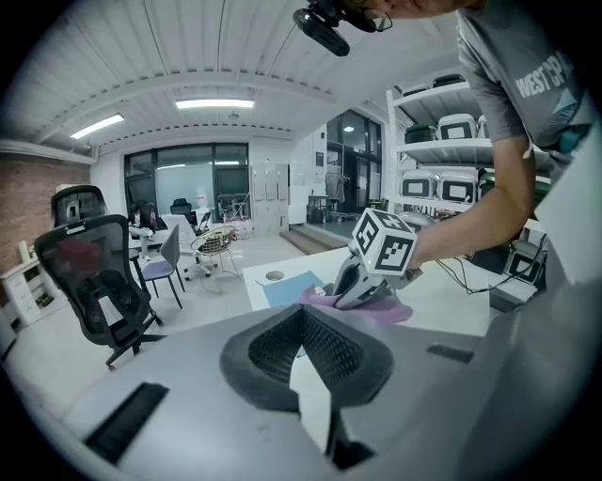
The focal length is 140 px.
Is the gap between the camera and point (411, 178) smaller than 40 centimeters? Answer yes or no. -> No.
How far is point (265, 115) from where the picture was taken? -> 256.6 centimeters.
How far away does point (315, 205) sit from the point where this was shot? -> 437.6 centimeters.
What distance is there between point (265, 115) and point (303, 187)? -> 204.1 centimeters.
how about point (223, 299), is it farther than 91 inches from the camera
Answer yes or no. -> No.
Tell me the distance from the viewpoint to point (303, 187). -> 377.7 centimeters.
